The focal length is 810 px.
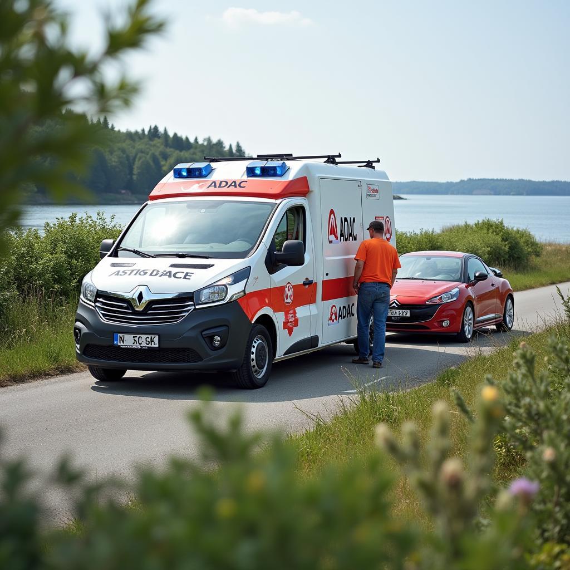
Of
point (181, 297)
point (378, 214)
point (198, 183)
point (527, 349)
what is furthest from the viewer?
point (378, 214)

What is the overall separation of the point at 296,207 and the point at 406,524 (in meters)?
9.17

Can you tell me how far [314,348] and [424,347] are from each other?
11.4ft

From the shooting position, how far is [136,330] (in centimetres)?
905

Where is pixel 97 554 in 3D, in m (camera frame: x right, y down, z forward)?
(-0.29, 0.41, 1.24)

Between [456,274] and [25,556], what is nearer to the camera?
[25,556]

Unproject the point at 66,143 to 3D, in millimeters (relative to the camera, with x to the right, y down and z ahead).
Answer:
(-414, -268, 1538)

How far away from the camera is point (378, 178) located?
13.1 m

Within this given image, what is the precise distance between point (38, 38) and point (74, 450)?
555 cm

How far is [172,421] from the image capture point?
7.83 metres

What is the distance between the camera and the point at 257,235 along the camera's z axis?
32.2 feet

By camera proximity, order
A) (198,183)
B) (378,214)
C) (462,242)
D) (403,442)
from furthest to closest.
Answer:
(462,242), (378,214), (198,183), (403,442)

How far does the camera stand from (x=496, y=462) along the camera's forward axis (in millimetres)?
5254

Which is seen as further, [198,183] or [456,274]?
[456,274]

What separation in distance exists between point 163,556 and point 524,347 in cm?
242

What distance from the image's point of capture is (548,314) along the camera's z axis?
14.7m

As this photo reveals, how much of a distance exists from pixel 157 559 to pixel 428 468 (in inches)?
133

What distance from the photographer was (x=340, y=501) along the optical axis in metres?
1.38

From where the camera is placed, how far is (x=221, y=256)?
9.59 meters

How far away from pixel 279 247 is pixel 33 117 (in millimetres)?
8539

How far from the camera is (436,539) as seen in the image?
1.62m

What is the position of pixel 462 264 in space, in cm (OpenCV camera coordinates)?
(334, -38, 1527)
